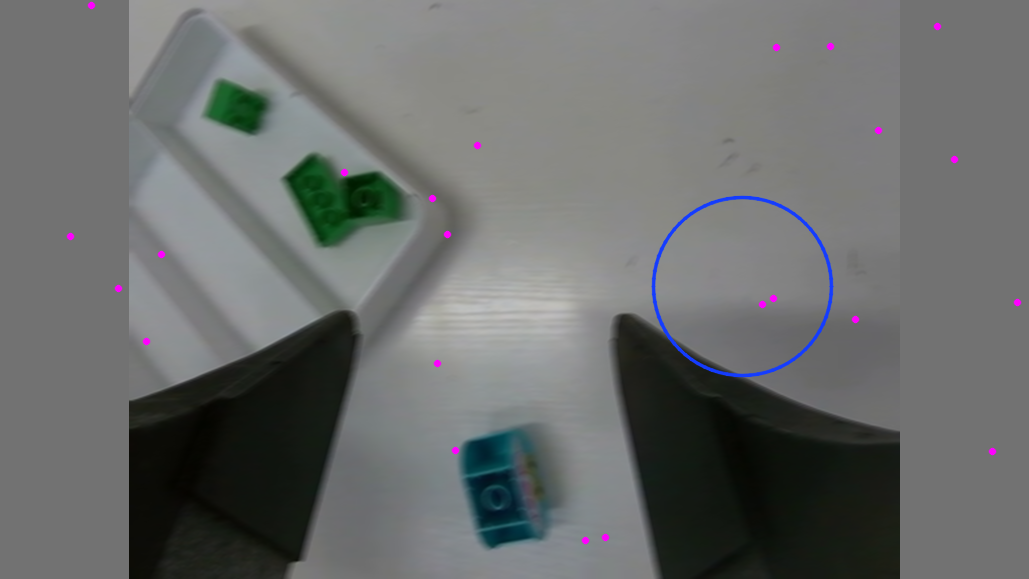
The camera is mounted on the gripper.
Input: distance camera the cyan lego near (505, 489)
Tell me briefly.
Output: It's 28.4 centimeters away.
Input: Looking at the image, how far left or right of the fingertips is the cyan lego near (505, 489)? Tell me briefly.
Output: Probably 0.8 centimeters to the right.
